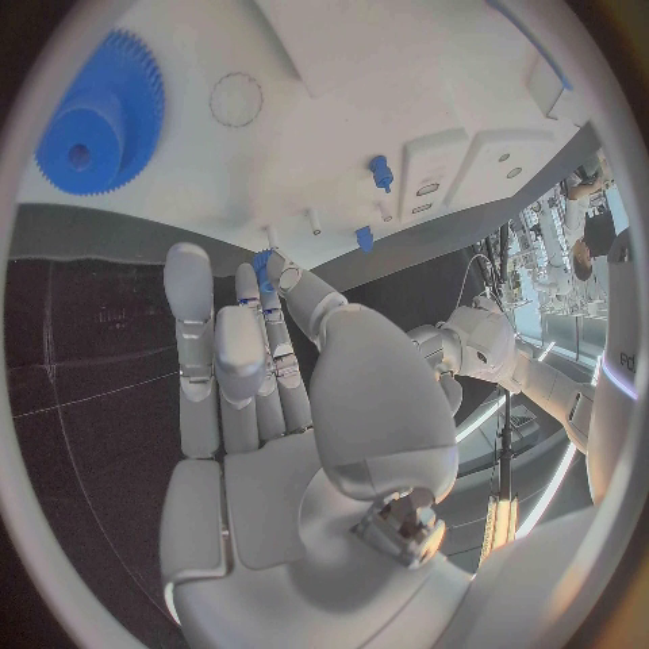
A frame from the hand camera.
[request] how far behind the spot at <215, 139>, depth-wise, is the spot at <331, 212>?
[A] 5.1 centimeters
[B] 10.6 centimeters
[C] 46.3 centimeters
[D] 22.1 centimeters
[reply] [B] 10.6 centimeters
[request] Compute the norm of the vector from the spot at <331, 212> to the spot at <361, 214>.
[A] 4.0 centimeters
[B] 2.6 centimeters
[C] 1.1 centimeters
[D] 1.7 centimeters
[reply] [A] 4.0 centimeters
[request] Estimate how far from the lens the spot at <361, 214> is.
[A] 10.8 centimeters
[B] 18.7 centimeters
[C] 3.6 centimeters
[D] 6.2 centimeters
[reply] [B] 18.7 centimeters
[request] Please report the distance between the lens and the spot at <225, 222>.
[A] 12.9 centimeters
[B] 24.0 centimeters
[C] 44.7 centimeters
[D] 7.0 centimeters
[reply] [A] 12.9 centimeters
